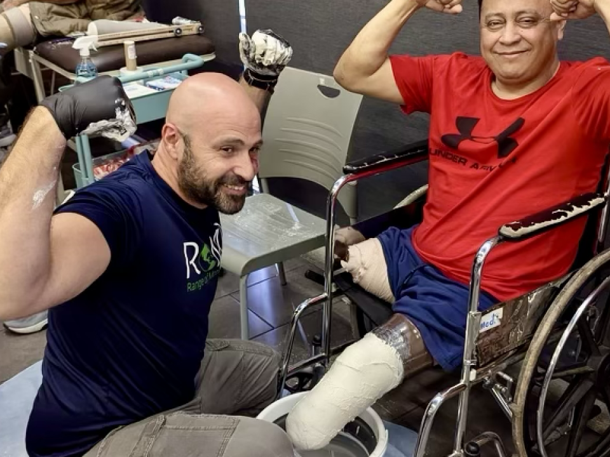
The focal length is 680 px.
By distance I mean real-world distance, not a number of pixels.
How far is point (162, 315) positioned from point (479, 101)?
3.16 feet

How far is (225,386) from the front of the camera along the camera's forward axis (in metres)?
1.72

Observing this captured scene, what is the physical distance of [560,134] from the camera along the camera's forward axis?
1579 millimetres

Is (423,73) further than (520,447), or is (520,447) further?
(423,73)

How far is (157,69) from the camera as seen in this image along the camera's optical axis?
2.55 m

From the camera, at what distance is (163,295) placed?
52.6 inches

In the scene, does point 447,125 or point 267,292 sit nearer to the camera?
point 447,125

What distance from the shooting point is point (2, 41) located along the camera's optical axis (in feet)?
9.70

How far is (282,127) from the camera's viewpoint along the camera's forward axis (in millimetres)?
2421

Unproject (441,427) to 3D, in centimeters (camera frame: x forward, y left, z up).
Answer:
(203, -40, -59)

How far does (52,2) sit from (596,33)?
2.38 m

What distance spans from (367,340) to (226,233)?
75 centimetres

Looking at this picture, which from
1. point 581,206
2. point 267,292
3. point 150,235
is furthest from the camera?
point 267,292

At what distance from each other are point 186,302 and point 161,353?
0.40 feet

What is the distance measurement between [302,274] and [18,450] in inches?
51.6

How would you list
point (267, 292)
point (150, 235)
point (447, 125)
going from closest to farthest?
point (150, 235), point (447, 125), point (267, 292)

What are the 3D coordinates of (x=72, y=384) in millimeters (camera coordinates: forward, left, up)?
(1363, 466, -314)

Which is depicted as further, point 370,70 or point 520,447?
point 370,70

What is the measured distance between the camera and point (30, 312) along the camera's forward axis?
1.06 metres

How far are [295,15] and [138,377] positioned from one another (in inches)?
67.1

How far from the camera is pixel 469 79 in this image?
1779 millimetres

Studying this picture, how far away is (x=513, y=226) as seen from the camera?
4.58ft

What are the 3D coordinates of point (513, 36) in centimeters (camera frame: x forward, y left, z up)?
(157, -48, 44)
